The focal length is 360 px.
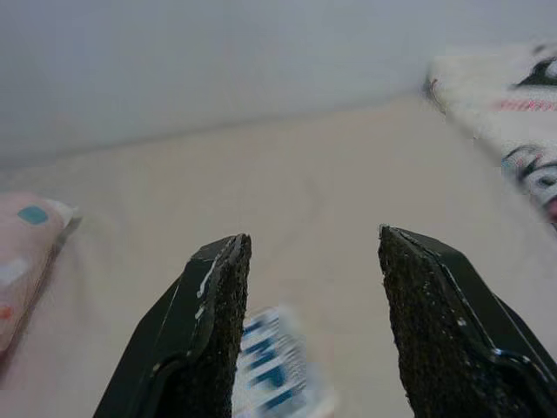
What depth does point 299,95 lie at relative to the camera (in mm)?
875

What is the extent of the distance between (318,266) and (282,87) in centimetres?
50.7

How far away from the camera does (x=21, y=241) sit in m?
0.528

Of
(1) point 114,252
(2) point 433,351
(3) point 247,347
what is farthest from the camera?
(1) point 114,252

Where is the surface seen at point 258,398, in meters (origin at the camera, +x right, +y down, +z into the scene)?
(-0.025, 0.205, 0.387)

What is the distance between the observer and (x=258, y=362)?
41.9 centimetres

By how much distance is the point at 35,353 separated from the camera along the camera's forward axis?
1.574ft

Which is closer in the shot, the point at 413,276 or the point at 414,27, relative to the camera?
the point at 413,276

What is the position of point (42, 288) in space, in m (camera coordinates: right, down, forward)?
(-0.378, 0.125, 0.564)

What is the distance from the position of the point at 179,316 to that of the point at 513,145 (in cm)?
71.3

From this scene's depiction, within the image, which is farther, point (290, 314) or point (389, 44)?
point (389, 44)

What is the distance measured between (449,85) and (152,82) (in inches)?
26.89

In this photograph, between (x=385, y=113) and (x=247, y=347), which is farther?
(x=385, y=113)

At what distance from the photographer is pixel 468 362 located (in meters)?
0.061

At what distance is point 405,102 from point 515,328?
35.56 inches

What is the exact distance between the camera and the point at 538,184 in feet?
1.796

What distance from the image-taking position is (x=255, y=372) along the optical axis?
16.16 inches

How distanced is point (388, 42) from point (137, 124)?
2.071ft

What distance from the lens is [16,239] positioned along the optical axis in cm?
52.4

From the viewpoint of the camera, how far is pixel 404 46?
0.849 m

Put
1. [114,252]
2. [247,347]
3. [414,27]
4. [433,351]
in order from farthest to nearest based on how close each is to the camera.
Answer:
[414,27] > [114,252] > [247,347] > [433,351]

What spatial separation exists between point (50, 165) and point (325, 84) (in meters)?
0.692

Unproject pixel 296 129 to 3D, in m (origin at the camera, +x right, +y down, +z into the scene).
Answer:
(0.036, -0.188, 0.844)
